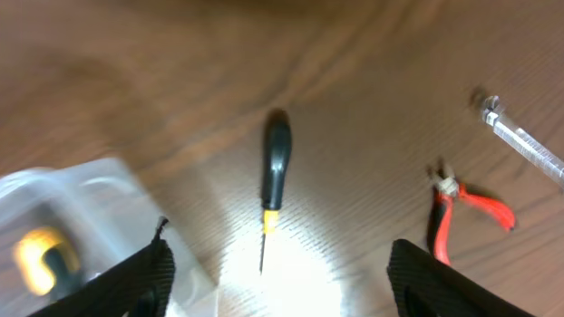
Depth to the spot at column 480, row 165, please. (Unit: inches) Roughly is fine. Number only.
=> 11
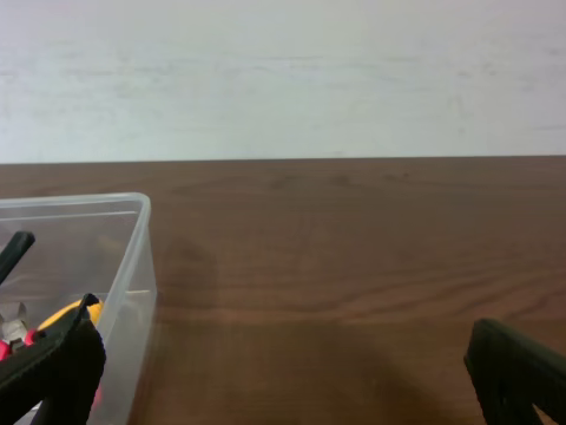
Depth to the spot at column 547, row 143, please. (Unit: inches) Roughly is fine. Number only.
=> 24
